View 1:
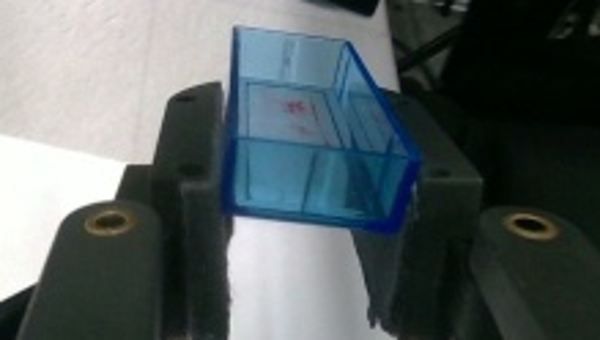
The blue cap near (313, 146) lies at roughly 8.5 cm from the camera.
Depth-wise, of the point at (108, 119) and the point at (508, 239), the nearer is the point at (508, 239).
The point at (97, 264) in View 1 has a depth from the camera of 6.8 cm.
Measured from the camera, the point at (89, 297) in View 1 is 6.3 cm away.
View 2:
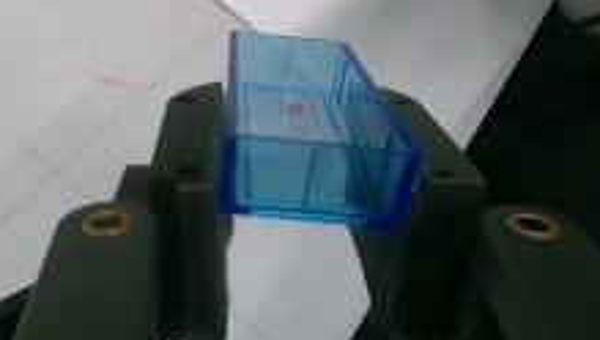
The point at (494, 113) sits 32.5 cm from the camera.
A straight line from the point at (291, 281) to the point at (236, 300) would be 2.0 cm long.
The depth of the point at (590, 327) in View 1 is 6.3 cm.
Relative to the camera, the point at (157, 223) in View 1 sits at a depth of 7.8 cm.
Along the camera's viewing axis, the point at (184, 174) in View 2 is 8.2 cm out.
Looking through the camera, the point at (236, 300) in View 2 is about 18.6 cm away.
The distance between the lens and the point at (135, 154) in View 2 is 20.0 cm.
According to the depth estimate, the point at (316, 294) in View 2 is 19.6 cm from the camera.
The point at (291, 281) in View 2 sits 19.5 cm from the camera.
